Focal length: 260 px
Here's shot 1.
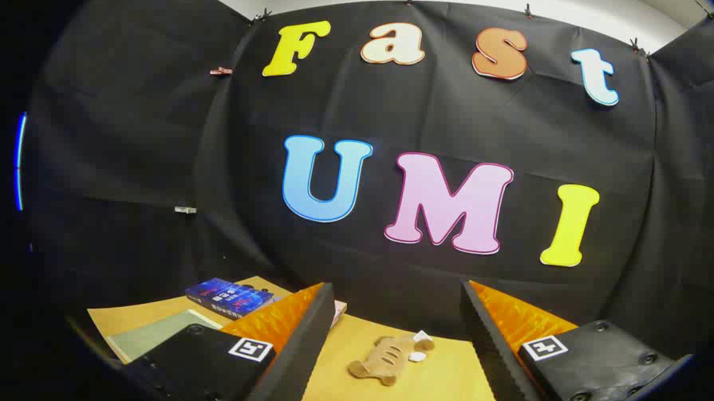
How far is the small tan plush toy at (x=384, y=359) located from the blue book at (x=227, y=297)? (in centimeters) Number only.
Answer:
49.1
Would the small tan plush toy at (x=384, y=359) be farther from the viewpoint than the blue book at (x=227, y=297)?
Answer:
No
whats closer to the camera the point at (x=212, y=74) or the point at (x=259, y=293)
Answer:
point at (x=259, y=293)
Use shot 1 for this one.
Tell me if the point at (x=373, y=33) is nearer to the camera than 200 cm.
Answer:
Yes
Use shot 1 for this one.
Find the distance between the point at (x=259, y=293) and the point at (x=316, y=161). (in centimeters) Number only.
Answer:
54.5
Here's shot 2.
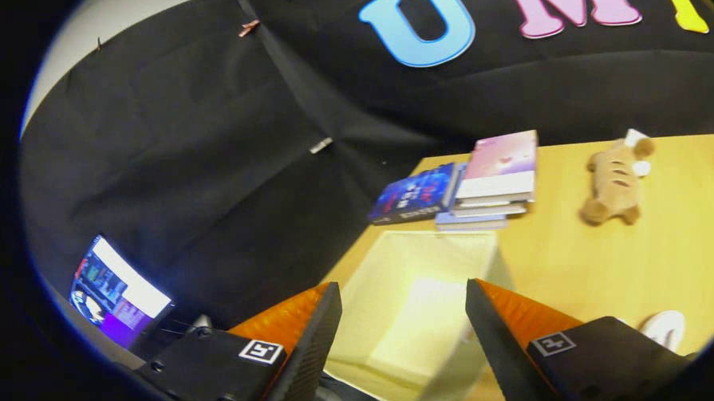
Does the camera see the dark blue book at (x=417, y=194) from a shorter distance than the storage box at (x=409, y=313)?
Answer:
No
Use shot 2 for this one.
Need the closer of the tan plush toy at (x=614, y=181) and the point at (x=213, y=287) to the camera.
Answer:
tan plush toy at (x=614, y=181)
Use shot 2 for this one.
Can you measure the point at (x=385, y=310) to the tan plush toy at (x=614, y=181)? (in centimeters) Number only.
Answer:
48.6
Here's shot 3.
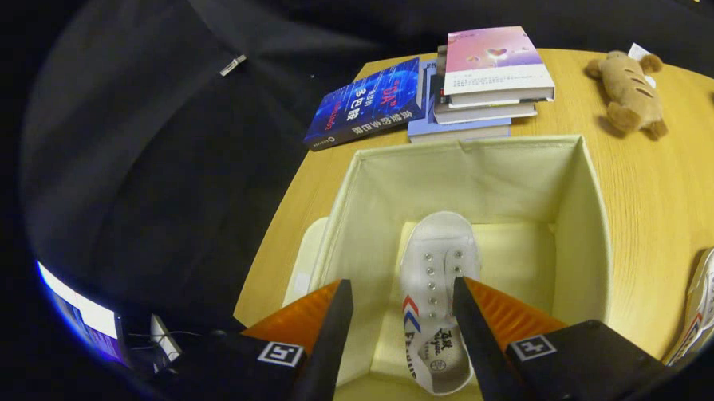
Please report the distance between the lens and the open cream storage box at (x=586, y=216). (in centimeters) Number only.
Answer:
13.3
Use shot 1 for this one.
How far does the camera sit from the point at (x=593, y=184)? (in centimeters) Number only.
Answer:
56.1
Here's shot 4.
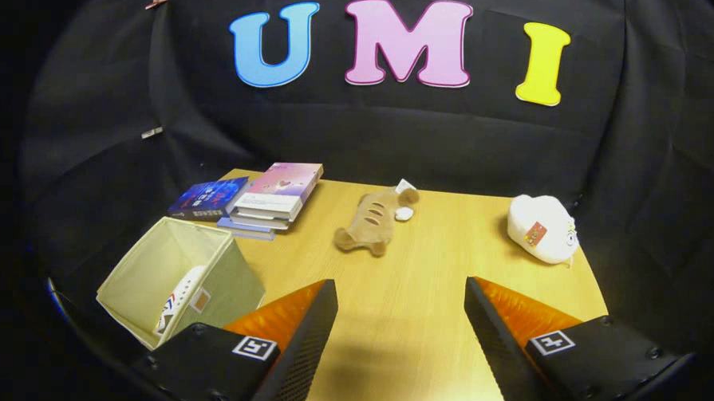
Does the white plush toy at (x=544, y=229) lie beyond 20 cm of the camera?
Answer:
Yes
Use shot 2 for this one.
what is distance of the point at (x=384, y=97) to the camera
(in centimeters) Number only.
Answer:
86.7
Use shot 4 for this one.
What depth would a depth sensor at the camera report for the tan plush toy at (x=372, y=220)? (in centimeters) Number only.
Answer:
54.9
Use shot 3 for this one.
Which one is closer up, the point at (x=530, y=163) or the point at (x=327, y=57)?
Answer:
point at (x=530, y=163)
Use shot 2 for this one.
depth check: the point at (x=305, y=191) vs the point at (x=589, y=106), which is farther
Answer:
point at (x=305, y=191)
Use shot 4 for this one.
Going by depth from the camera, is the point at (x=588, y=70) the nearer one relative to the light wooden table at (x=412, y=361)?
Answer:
No
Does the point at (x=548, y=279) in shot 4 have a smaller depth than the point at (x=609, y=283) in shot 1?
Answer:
Yes
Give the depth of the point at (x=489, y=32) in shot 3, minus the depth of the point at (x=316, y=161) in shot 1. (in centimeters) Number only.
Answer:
-55.1
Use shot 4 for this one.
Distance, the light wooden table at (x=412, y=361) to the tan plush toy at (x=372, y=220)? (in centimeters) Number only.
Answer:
32.9
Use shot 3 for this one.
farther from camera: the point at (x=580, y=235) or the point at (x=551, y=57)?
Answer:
point at (x=551, y=57)
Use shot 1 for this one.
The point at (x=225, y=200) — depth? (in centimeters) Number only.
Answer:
109.5
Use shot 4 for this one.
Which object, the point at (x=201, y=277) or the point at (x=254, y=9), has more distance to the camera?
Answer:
point at (x=254, y=9)
